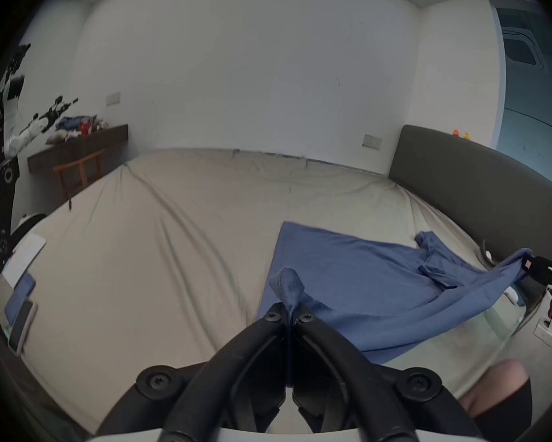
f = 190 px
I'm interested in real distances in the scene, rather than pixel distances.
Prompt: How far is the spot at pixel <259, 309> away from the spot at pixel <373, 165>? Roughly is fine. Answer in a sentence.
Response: Between the spot at pixel <259, 309> and the spot at pixel <373, 165>, the distance is 154cm.

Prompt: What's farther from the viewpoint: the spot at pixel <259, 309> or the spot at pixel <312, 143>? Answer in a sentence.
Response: Between the spot at pixel <312, 143> and the spot at pixel <259, 309>, the one that lies farther from the camera is the spot at pixel <312, 143>.

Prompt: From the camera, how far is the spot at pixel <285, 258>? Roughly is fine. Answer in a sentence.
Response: Looking through the camera, the spot at pixel <285, 258> is about 40cm away.

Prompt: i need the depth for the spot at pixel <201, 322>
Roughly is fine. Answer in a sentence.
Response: The estimated depth of the spot at pixel <201, 322> from the camera is 25cm.

